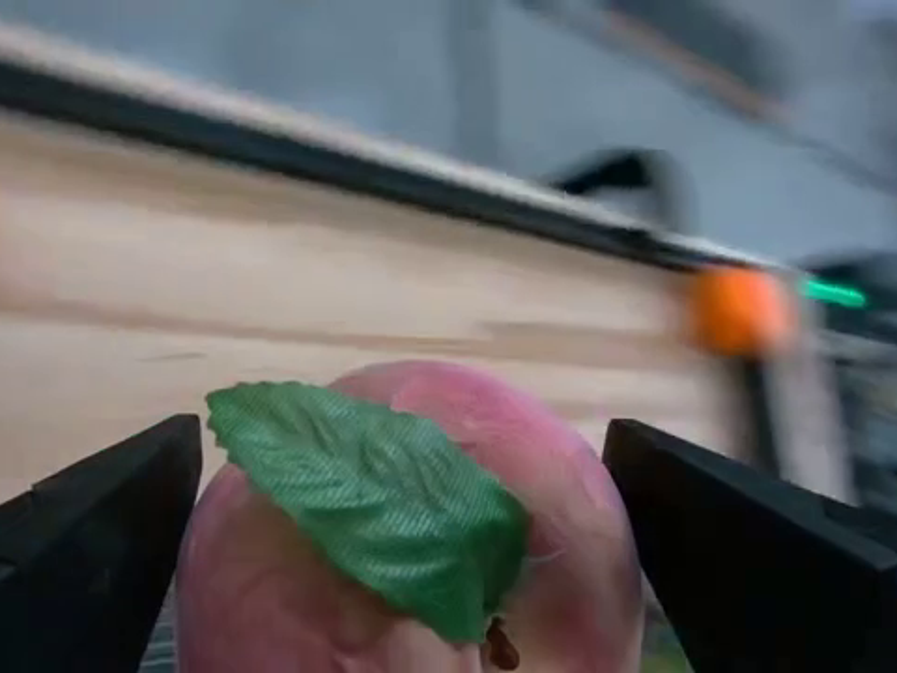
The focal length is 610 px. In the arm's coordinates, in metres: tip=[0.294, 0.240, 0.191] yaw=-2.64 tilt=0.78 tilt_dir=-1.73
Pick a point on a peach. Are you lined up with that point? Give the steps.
Peach: pixel (412, 515)
Where the gripper would land if lowered vertically: (416, 447)
Gap right in the image ≈ -0.021 m
Gap up in the image ≈ -0.010 m
Image right, in the arm's axes = (cos(yaw), sin(yaw)) = (cos(-2.64), sin(-2.64)) = (-0.877, -0.481)
Image up, in the arm's axes = (-sin(yaw), cos(yaw)) = (0.481, -0.877)
Move = gap right × image right + gap up × image up = -0.021 × (-0.877, -0.481) + (-0.010) × (0.481, -0.877) = (0.014, 0.019) m
Goal = tip + move = (0.294, 0.240) + (0.014, 0.019) = (0.308, 0.259) m
Distance to move = √(0.014² + 0.019²) = 0.024 m
Lined up (within 0.02 m)? 0.024 ≥ 0.02, so no
